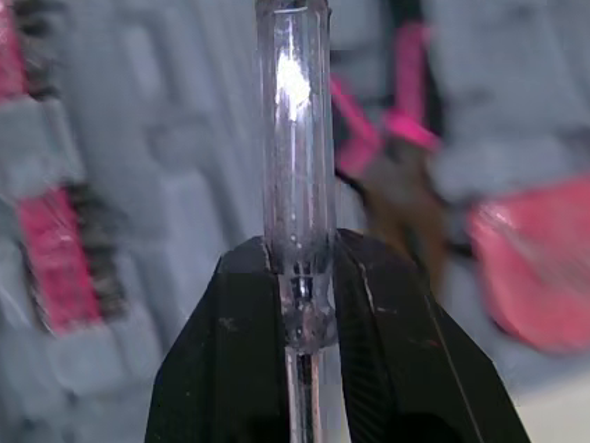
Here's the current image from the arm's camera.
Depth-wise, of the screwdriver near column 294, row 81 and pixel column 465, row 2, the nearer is the screwdriver near column 294, row 81.
